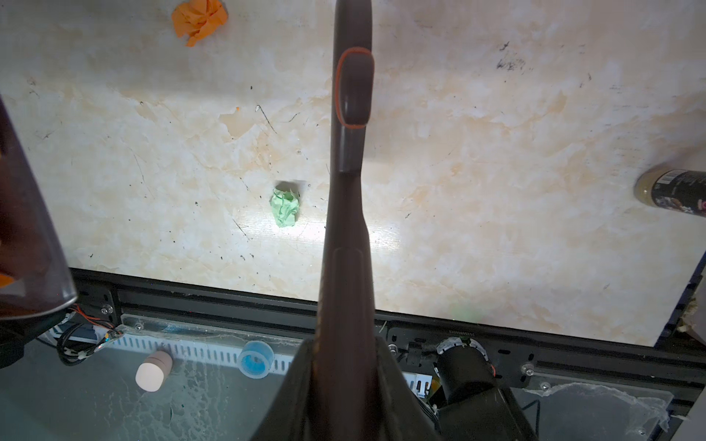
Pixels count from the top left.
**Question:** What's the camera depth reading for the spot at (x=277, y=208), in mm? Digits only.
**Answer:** 311

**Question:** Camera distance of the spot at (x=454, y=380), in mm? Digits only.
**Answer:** 291

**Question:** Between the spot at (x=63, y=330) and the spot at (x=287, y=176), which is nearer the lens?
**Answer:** spot at (x=287, y=176)

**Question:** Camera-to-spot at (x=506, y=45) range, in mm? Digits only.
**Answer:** 244

